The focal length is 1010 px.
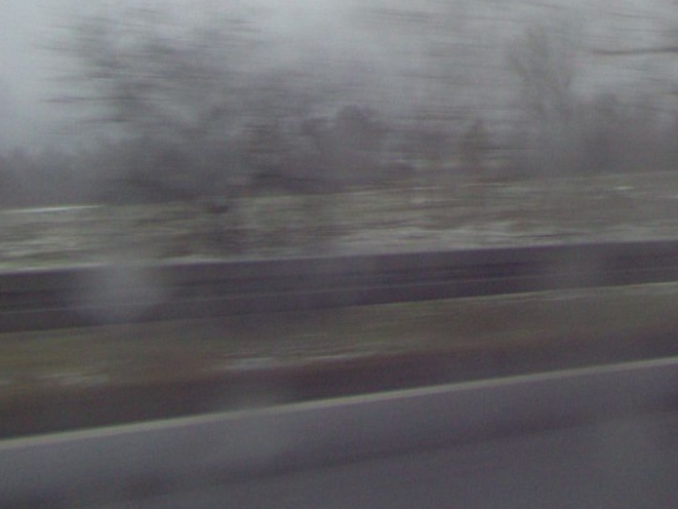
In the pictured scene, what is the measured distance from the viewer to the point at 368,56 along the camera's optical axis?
1302 centimetres

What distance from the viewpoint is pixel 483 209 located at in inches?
509

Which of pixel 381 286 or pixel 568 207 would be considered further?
pixel 568 207

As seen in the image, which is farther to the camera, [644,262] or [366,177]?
[366,177]

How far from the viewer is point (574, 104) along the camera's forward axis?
40.7 feet

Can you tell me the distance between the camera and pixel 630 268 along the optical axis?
23.6ft

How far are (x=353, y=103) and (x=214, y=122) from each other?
19844 mm

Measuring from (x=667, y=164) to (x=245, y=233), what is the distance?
13672 mm

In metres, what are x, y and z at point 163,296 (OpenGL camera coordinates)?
(-0.97, -0.21, -5.76)

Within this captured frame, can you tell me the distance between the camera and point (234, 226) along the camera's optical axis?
3438 cm

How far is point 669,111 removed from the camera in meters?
29.4

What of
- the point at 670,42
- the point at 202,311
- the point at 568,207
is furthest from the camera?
the point at 670,42

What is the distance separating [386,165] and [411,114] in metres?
1.32

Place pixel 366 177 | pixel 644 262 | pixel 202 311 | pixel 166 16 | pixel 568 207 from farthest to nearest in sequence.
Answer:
1. pixel 166 16
2. pixel 366 177
3. pixel 568 207
4. pixel 644 262
5. pixel 202 311

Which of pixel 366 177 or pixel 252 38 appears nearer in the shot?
pixel 366 177

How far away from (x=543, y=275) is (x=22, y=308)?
335cm

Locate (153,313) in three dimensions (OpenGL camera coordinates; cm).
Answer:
(-101, -30, -568)

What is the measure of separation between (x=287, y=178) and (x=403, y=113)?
865 inches

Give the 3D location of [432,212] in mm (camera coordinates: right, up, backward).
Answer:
(1415, 610, -15228)

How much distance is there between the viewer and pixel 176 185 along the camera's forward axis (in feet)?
116

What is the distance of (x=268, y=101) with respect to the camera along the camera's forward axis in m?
32.6

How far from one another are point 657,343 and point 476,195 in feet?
18.7

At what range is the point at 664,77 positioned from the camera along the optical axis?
96.1 feet
